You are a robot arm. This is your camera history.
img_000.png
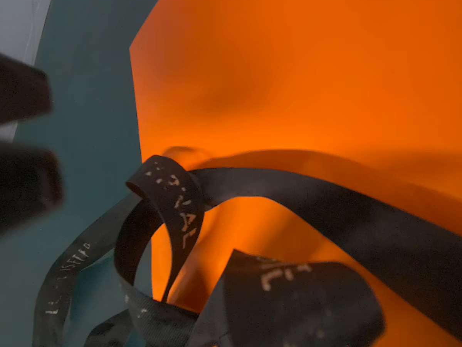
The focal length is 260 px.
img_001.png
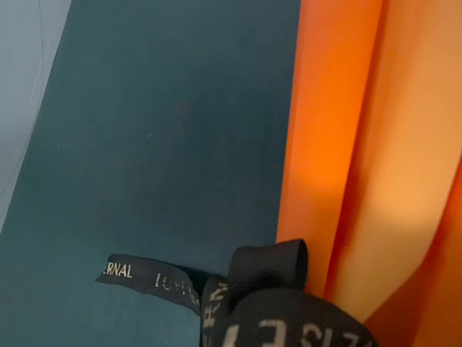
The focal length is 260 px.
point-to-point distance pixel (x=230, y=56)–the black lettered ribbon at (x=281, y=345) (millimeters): 219
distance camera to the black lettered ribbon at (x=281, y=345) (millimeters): 55
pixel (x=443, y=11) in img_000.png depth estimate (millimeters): 89
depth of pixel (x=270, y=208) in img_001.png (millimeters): 170
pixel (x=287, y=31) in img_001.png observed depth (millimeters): 194
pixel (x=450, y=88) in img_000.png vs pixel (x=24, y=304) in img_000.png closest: pixel (x=450, y=88) in img_000.png
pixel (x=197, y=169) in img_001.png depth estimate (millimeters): 226
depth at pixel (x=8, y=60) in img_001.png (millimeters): 524
